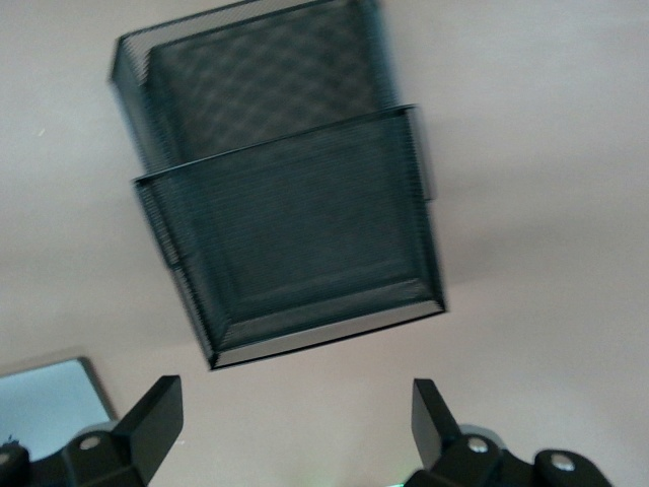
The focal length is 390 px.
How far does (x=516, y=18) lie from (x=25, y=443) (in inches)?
34.61

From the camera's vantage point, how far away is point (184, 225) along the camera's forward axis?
0.407 m

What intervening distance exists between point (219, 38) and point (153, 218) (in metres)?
0.230

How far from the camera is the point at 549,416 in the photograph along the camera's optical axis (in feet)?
1.994

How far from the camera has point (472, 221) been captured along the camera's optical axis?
1.693ft

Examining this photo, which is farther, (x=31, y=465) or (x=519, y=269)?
(x=519, y=269)

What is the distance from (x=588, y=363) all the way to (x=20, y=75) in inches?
33.26

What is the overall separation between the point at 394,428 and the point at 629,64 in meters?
0.580

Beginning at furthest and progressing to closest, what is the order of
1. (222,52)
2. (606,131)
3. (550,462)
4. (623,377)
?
(623,377) > (606,131) > (222,52) > (550,462)

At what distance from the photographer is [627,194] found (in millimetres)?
512

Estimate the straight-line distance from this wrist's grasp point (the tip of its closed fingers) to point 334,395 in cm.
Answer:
45.1

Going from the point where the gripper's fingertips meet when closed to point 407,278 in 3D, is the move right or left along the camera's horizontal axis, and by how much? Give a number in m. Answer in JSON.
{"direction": "right", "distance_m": 0.110}

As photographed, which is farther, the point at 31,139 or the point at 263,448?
the point at 263,448

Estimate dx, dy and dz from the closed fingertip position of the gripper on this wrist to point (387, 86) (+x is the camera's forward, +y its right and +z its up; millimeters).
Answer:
(232, 72, 220)

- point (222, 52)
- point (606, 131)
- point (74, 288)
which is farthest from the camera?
point (74, 288)

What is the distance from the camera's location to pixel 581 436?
0.622 metres

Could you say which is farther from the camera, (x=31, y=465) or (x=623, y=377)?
(x=623, y=377)

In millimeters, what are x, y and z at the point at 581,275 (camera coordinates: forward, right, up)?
(543, 355, -42)

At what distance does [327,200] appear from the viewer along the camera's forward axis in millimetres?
494

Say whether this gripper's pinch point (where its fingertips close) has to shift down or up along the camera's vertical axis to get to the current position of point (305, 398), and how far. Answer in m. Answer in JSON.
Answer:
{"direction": "down", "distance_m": 0.168}

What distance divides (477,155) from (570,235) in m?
0.175

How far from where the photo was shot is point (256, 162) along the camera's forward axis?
0.480 m

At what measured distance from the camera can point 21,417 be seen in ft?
1.859

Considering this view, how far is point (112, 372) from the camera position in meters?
0.560

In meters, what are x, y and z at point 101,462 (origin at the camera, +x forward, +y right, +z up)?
(0.098, -0.057, -0.055)

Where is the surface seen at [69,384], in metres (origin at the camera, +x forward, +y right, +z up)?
(0.554, -0.368, -0.198)

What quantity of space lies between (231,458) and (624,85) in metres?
0.748
